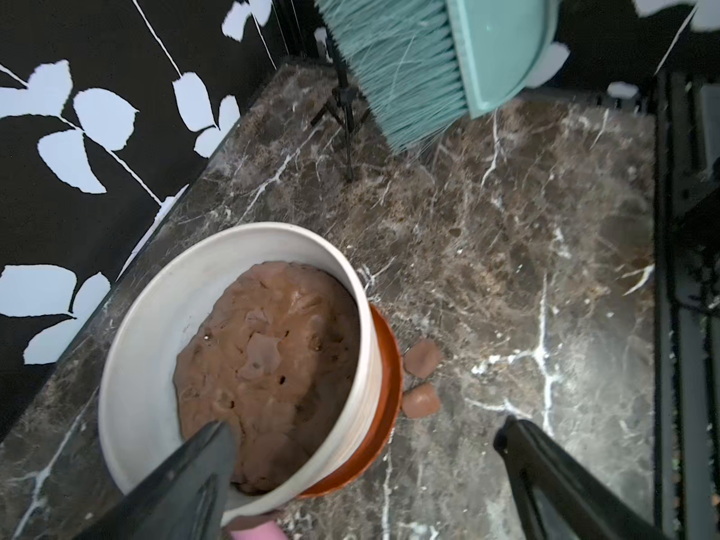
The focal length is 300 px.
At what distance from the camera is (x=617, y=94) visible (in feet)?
1.783

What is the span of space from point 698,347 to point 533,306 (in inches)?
6.63

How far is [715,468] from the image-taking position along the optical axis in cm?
28.8

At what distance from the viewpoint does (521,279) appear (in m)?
0.389

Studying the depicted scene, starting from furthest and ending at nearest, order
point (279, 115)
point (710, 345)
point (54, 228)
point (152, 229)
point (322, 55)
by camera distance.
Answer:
point (322, 55), point (279, 115), point (152, 229), point (54, 228), point (710, 345)

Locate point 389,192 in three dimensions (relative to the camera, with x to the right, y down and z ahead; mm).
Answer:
(47, -117, 481)

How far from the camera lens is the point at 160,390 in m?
0.272

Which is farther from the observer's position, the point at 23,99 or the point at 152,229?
the point at 152,229

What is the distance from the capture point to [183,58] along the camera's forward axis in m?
0.508

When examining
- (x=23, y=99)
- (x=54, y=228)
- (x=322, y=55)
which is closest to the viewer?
(x=23, y=99)

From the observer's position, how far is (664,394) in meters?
0.315

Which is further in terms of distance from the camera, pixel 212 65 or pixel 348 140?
pixel 212 65

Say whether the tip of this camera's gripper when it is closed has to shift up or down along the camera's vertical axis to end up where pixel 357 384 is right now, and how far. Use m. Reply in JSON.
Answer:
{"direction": "down", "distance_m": 0.021}

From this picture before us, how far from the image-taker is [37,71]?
0.360 m

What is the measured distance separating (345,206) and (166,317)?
28.4 centimetres

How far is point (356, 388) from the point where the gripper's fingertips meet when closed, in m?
0.103

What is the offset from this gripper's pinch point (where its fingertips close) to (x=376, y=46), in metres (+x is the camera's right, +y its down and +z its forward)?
(0.007, -0.173, 0.080)

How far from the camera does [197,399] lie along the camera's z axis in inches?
10.88

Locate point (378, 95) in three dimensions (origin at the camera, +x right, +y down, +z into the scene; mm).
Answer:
(13, -110, 200)

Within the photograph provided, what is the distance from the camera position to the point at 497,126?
0.504m

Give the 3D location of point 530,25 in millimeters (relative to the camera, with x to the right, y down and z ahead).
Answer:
(96, -129, 165)

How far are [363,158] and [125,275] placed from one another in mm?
423

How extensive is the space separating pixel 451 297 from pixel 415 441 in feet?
0.541

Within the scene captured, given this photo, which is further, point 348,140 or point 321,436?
point 348,140

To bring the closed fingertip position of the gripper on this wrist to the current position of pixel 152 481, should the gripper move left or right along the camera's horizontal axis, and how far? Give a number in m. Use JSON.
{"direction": "left", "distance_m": 0.049}

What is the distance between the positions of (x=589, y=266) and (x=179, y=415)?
0.483 m

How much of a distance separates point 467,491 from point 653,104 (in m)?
0.629
